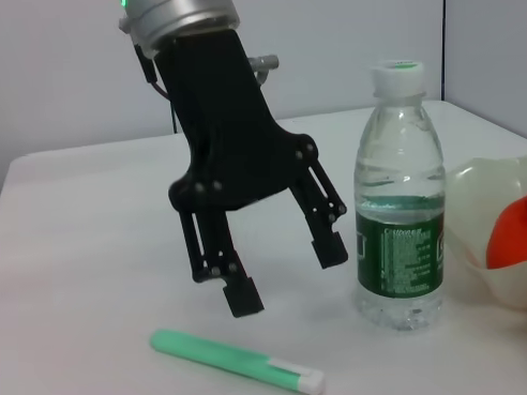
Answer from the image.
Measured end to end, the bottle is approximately 17.7 centimetres.
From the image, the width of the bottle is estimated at 5.9 centimetres.
